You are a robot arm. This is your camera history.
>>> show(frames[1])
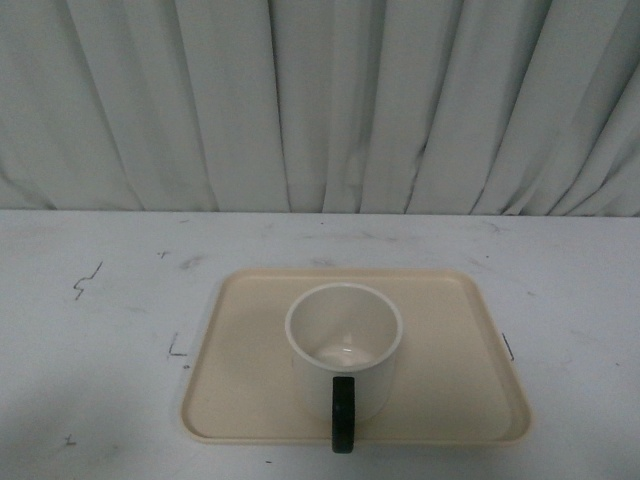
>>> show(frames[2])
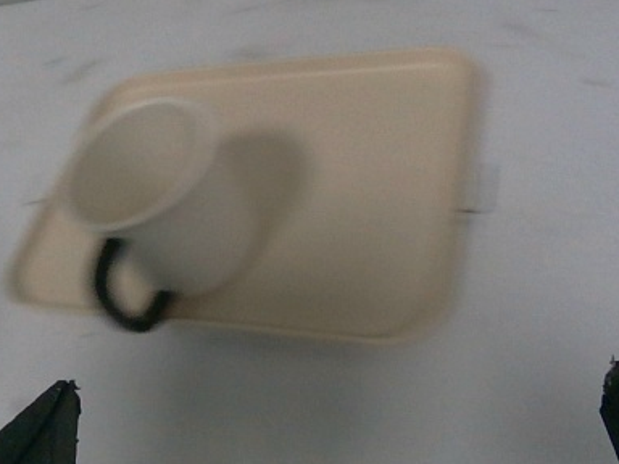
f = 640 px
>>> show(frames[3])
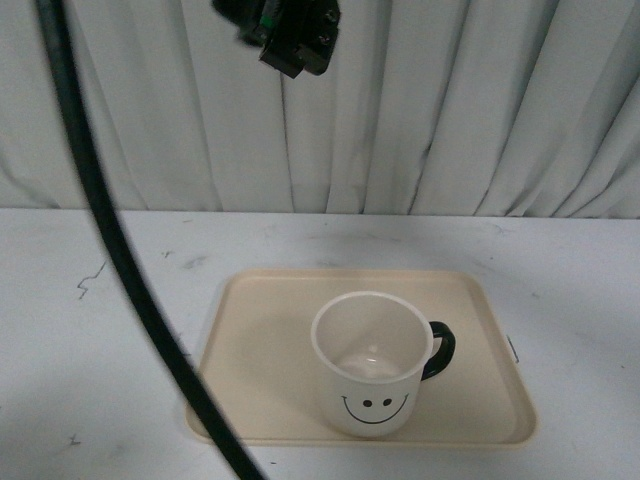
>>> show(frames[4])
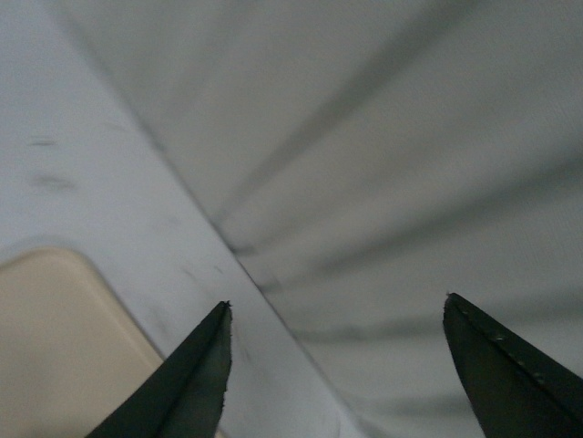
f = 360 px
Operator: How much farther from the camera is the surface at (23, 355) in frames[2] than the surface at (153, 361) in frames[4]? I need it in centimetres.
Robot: 6.7 centimeters
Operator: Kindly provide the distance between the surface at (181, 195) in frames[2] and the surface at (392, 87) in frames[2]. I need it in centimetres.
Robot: about 19.6 centimeters
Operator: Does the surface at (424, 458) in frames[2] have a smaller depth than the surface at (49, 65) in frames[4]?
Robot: yes
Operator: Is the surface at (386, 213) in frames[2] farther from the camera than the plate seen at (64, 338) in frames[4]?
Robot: yes
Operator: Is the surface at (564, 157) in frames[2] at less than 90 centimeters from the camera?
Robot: yes
